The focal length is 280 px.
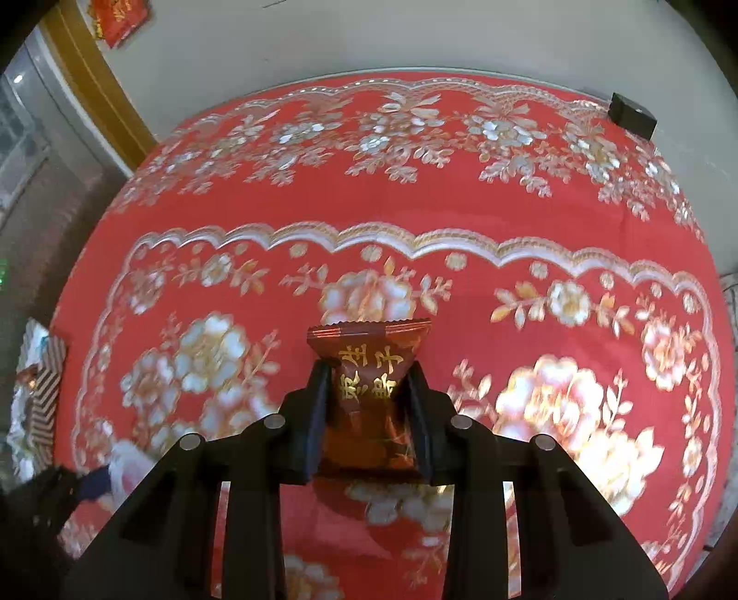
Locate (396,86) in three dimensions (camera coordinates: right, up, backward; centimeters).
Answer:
(3.8, 26.5, -27.4)

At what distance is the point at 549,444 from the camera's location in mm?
65

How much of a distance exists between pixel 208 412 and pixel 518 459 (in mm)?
160

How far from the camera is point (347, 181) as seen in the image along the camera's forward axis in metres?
0.202

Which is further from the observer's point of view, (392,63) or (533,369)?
(392,63)

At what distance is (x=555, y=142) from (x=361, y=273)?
22.3 cm

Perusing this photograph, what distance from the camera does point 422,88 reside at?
261mm

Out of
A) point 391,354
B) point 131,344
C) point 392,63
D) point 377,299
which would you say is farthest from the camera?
point 392,63

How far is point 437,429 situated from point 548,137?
0.270m

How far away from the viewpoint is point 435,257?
159 mm

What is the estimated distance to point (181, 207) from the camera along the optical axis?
0.242m

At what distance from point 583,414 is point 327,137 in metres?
0.291

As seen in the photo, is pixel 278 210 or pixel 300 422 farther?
pixel 278 210

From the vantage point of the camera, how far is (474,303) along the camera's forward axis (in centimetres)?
14.2

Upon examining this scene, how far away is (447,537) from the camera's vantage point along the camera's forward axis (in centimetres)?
9.4

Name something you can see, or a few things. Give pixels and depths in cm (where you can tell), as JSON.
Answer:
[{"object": "dark red packet", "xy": [369, 342], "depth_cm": 11.0}, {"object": "striped box", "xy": [42, 383]}, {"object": "small black block", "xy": [632, 116]}]

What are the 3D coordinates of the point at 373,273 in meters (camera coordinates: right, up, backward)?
(0.005, 0.017, -0.162)

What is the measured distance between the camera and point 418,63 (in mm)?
300
